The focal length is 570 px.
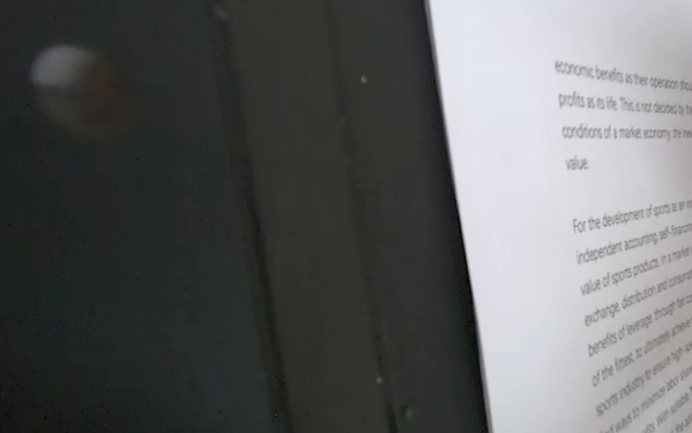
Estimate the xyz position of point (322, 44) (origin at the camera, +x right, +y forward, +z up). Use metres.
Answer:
(-0.002, 0.088, 0.022)

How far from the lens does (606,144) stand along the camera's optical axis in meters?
0.13

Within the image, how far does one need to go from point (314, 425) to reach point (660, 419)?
10.6 cm

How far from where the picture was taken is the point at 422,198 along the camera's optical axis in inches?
3.73

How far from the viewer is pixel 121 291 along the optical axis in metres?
0.07

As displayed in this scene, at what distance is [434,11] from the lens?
101mm

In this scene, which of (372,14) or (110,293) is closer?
(110,293)

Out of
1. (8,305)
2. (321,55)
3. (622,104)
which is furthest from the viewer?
(622,104)

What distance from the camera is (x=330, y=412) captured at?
81 millimetres

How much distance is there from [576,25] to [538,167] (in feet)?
0.12

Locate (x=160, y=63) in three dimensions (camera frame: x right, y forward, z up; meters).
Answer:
(-0.020, 0.074, 0.016)

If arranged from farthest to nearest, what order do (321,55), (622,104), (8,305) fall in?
(622,104) > (321,55) > (8,305)

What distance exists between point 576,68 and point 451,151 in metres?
0.05

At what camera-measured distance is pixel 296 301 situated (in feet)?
0.26

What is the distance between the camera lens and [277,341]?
0.254 feet

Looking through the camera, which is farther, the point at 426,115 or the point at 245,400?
the point at 426,115

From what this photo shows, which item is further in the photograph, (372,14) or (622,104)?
(622,104)

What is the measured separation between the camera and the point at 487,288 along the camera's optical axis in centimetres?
10.1

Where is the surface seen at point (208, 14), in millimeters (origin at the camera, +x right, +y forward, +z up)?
(-15, 78, 22)

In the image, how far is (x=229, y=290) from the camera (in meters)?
0.07

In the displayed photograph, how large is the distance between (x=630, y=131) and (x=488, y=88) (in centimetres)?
5.4

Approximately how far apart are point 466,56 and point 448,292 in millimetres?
40
